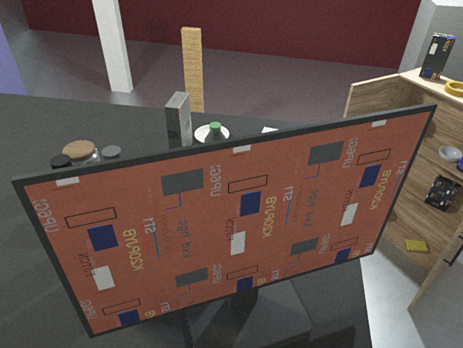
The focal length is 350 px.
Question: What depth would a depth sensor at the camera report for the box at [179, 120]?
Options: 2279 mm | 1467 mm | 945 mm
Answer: 945 mm

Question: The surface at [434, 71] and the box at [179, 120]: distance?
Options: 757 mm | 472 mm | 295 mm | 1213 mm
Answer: 1213 mm

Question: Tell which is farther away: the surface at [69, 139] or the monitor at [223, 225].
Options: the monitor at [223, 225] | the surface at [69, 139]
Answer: the surface at [69, 139]

